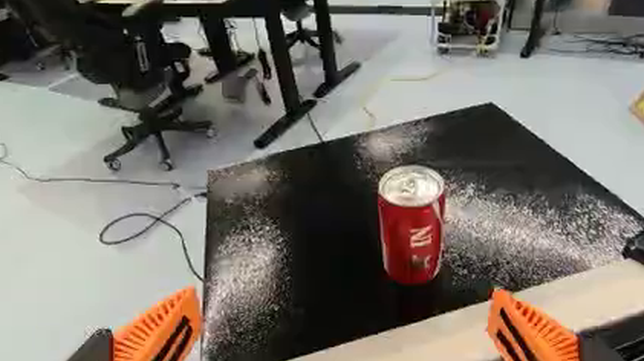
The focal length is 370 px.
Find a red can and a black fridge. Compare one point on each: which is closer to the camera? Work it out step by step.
Red can: pixel (412, 227), depth ≈ 30.8 cm
Black fridge: pixel (283, 311), depth ≈ 35.8 cm
Comparison: 30.8 < 35.8
Closer to the camera: red can
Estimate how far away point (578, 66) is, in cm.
246.7
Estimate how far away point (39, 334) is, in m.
1.332
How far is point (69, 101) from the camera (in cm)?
306.0
